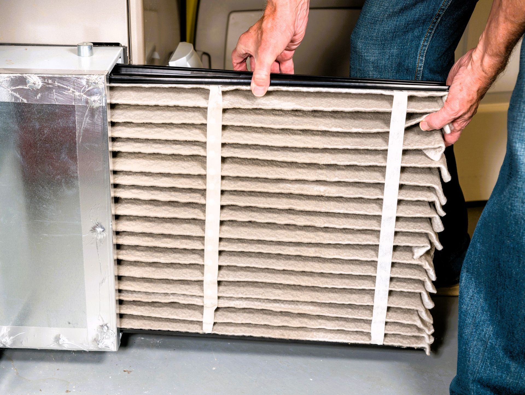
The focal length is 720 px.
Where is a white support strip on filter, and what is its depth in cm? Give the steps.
Pixel: (389, 214)
Edges: (376, 342), (401, 90)
Size in the image = √((401 - 376)² + (342 - 90)²) = 253 px
Physical size ≈ 38.6 cm
Depth = focal length · physical size / size in the image = 720 · 38.6 / 253 = 109.8 cm
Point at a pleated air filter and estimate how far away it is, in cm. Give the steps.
Pixel: (277, 211)
Edges: (115, 193), (440, 230)
Size in the image = √((440 - 115)² + (230 - 193)²) = 327 px
Physical size ≈ 50.5 cm
Depth = focal length · physical size / size in the image = 720 · 50.5 / 327 = 111.2 cm
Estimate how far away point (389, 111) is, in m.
1.044
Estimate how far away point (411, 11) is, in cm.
129.3
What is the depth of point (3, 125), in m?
1.031
